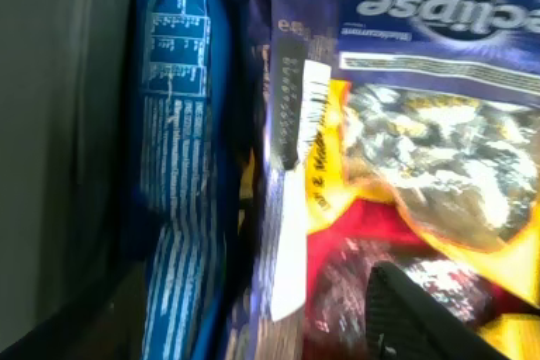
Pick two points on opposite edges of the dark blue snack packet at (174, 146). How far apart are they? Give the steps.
Real span ≈ 3.1 cm
Endpoints: (131, 146), (228, 148)
Apparent span = sqrt((228 - 131)^2 + (148 - 146)^2) = 97 px
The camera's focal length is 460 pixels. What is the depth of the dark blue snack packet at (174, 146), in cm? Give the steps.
Distance = focal length * real span / apparent span = 460 * 3.1 / 97 = 14.7 cm
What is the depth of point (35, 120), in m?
0.123
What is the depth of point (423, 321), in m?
0.067
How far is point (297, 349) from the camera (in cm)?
14.2
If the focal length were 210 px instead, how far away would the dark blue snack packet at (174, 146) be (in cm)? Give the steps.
Distance = focal length * real span / apparent span = 210 * 3.1 / 97 = 6.7 cm
